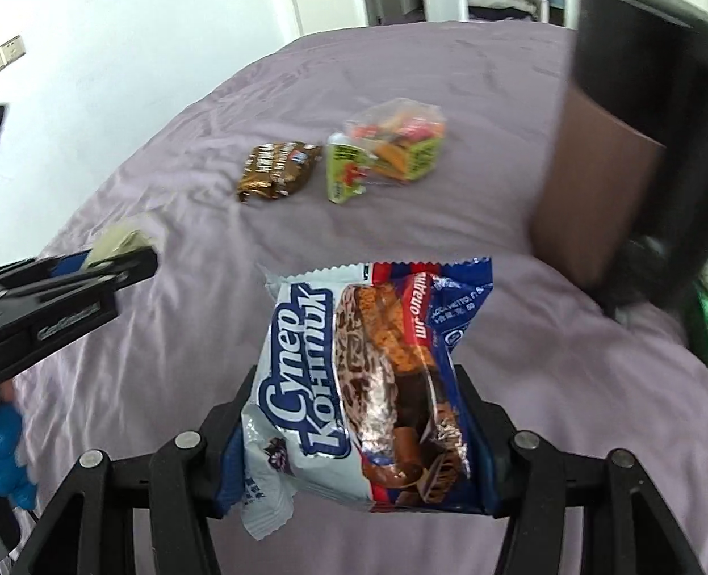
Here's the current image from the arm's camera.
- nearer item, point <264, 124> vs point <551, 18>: point <264, 124>
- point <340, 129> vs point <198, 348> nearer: point <198, 348>
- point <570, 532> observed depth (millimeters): 123
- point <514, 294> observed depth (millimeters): 228
